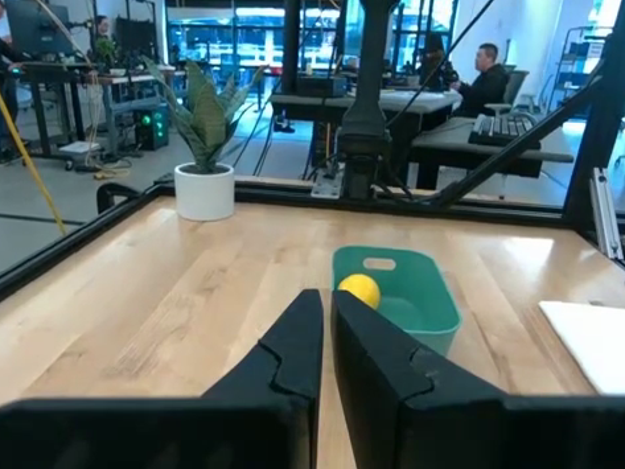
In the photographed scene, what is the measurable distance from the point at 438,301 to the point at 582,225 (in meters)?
0.437

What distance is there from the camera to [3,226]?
8.627 feet

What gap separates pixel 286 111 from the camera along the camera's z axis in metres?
1.219

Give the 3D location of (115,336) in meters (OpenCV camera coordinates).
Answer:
(-0.181, 0.093, 0.381)

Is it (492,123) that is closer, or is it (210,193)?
(210,193)

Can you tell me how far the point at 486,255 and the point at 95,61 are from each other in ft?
13.644

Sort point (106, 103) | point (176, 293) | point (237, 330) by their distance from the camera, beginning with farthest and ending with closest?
point (106, 103) → point (176, 293) → point (237, 330)

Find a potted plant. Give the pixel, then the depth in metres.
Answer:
(205, 155), 0.659 metres

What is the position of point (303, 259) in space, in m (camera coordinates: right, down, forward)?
(-0.013, 0.033, 0.557)

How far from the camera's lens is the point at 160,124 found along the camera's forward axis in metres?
4.597

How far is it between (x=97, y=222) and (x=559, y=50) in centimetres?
454.8

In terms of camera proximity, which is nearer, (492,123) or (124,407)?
(124,407)

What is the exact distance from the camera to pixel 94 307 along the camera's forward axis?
0.422 m

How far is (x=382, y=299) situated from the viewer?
465mm

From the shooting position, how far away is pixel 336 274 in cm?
44.4

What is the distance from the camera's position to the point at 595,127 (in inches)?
26.43

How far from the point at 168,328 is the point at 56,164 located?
441.5 centimetres

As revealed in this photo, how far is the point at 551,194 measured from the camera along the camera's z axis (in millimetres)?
922
